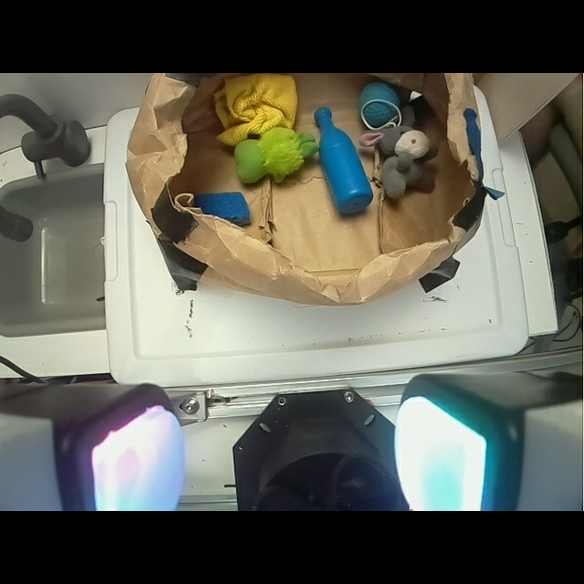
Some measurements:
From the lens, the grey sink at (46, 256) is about 385 millimeters away.
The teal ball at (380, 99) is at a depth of 259 millimeters.
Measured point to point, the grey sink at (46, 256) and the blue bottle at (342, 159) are 394 millimeters apart.
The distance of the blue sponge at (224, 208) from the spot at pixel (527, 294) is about 299 millimeters.
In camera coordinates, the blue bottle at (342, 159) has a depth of 262 millimeters.
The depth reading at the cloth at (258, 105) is 264 millimeters.
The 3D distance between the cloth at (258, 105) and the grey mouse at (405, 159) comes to 139 millimeters.
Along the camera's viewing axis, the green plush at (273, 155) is 259 millimeters out.
